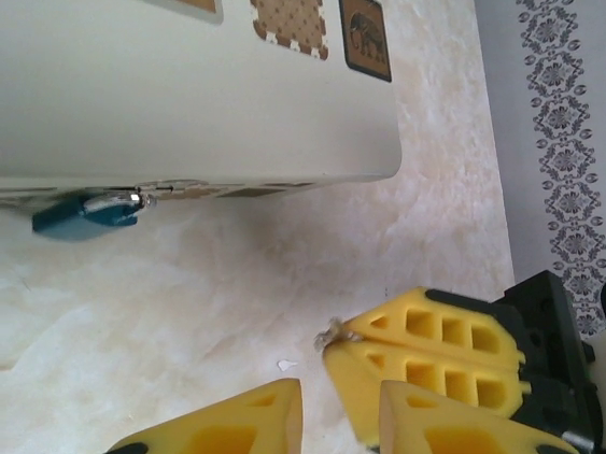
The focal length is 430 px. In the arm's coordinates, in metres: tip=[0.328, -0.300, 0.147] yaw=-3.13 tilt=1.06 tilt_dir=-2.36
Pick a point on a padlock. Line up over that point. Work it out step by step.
Padlock: at (75, 216)
Going straight down, the gripper lands at: (92, 366)
Error right in the picture ~ -0.025 m
Error up in the picture ~ 0.052 m
Picture right, in the arm's axes = (cos(yaw), sin(yaw)) = (cos(-3.13), sin(-3.13)) = (-1.000, -0.012)
Picture up, in the arm's axes = (-sin(yaw), cos(yaw)) = (0.012, -1.000)
Move = error right * picture right + error up * picture up = -0.025 * (-1.000, -0.012) + 0.052 * (0.012, -1.000) = (0.026, -0.052) m
Target = tip + move = (0.328, -0.300) + (0.026, -0.052) = (0.354, -0.352) m
Distance to move = sqrt(0.026**2 + (-0.052)**2) = 0.058 m
Lined up before moving (within 0.02 m)? 0.058 >= 0.02, so no
